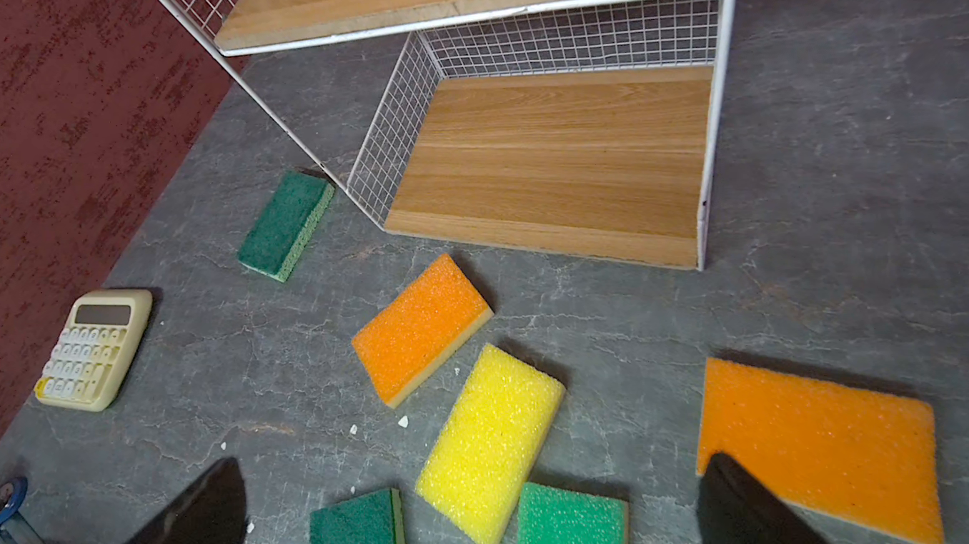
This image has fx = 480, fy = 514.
Tool tip moves 9 cm along its heading. Still short of the orange sponge seen at 837,447 afterwards? Reply YES or NO.
YES

how much further does the gripper need to advance to be level with the yellow sponge seen at 494,432
Report lengths in centimetres.
18.5

Looking at the image, how far left or right of the fingertips is the orange sponge seen at 837,447 (centimetres)?
right: 21.9

